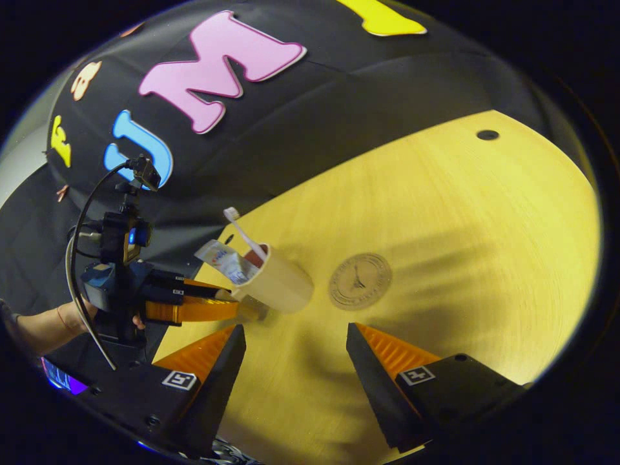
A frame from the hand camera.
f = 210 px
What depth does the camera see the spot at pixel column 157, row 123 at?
14.7 in

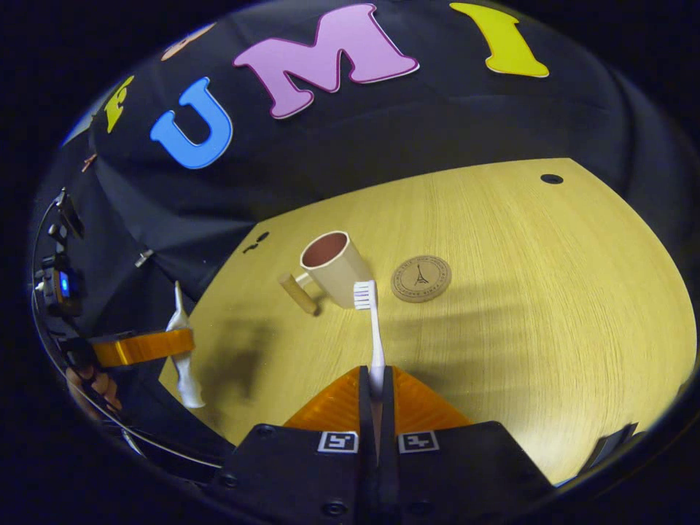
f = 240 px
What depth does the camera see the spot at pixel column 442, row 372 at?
8.0 in

